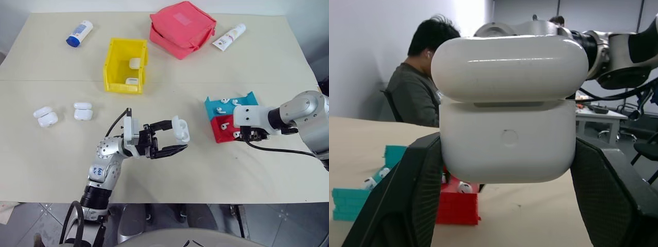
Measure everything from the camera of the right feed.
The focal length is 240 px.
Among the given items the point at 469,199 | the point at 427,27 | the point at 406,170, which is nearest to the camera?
the point at 406,170

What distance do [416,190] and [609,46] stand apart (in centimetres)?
36.0

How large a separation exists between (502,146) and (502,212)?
0.700ft

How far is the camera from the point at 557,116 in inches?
3.39

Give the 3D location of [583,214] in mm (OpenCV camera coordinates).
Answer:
(32, 33, 85)

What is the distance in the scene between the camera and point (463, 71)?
3.05 inches

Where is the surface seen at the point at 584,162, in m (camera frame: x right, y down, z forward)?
(0.033, 0.014, 0.087)

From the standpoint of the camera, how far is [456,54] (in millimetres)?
79

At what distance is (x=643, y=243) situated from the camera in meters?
0.061

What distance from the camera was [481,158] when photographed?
87mm

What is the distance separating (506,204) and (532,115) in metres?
0.234

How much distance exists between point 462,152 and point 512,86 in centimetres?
3.0

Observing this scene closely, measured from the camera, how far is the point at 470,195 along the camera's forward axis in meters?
0.251

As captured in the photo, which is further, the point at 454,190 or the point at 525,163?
the point at 454,190

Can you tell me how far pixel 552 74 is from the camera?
77 mm

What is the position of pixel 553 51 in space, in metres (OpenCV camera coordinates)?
(0.019, -0.023, 0.078)

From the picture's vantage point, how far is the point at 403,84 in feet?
3.030

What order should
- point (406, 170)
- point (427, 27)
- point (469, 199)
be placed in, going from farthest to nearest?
point (427, 27), point (469, 199), point (406, 170)

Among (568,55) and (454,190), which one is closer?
(568,55)

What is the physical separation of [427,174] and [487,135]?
0.081ft

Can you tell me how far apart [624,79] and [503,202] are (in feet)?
0.821

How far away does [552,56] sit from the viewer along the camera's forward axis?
77 mm

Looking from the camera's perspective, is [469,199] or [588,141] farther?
[469,199]
